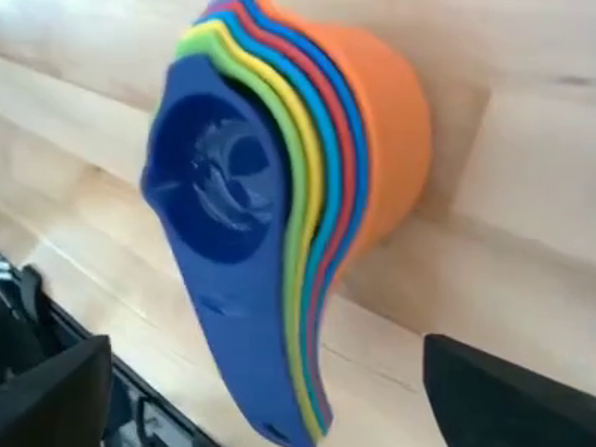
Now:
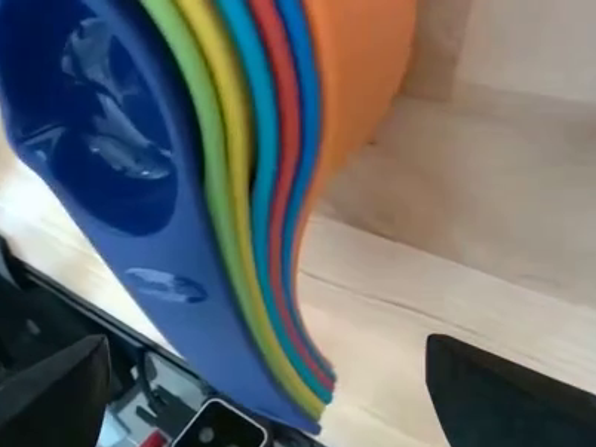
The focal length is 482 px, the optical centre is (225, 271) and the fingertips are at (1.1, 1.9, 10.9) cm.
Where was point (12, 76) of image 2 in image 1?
[162, 143]
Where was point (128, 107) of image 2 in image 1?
[233, 179]
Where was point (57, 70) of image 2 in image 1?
[191, 145]
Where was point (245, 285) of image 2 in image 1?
[291, 311]
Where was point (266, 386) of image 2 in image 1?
[285, 398]
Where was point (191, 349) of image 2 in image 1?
[231, 361]
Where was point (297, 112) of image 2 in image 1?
[353, 193]
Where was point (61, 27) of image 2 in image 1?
[207, 120]
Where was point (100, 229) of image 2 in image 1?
[190, 256]
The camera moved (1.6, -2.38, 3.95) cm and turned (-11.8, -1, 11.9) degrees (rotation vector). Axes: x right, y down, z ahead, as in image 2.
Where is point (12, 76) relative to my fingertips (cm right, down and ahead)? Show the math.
Match in image 1: (162, 143)
Lens distortion: small
Corrected for the turn = (162, 143) rotated by (11.8, 1, -11.9) degrees = (128, 47)
Parallax in x = 128 - 12 = 116 px
Pixels from centre = 128 - 225 = -97 px
Depth = (focal length * move right - pixels from centre * move ahead) / parallax = (482 * 1.6 - (-97) * 3.95) / 116 = (771.2 - (-383.15)) / 116 = 1154.35 / 116 = 10.0 cm
Right of the camera = (x - centre x) * depth / focal length = (12 - 225) * 10.0 / 482 = -4.4 cm
Down from the camera = (y - centre y) * depth / focal length = (76 - 271) * 10.0 / 482 = -4.0 cm
Offset = (right, down, depth) - fingertips = (-4.4, -4.0, 10.0) - (1.1, 1.9, 10.9) = (-5.5, -5.9, -0.9) cm
Between the fingers? no
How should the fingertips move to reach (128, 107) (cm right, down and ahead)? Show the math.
Match in image 1: (233, 179)
Lens distortion: small
Corrected for the turn = (233, 179) rotated by (11.8, 1, -11.9) degrees = (211, 70)
Parallax in x = 211 - 128 = 83 px
Pixels from centre = 211 - 225 = -14 px
Depth = (focal length * move right - pixels from centre * move ahead) / parallax = (482 * 1.6 - (-14) * 3.95) / 83 = (771.2 - (-55.3)) / 83 = 826.5 / 83 = 10.0 cm
Right of the camera = (x - centre x) * depth / focal length = (128 - 225) * 10.0 / 482 = -2.0 cm
Down from the camera = (y - centre y) * depth / focal length = (107 - 271) * 10.0 / 482 = -3.4 cm
Offset = (right, down, depth) - fingertips = (-2.0, -3.4, 10.0) - (1.1, 1.9, 10.9) = (-3.1, -5.3, -0.9) cm
Between the fingers? no
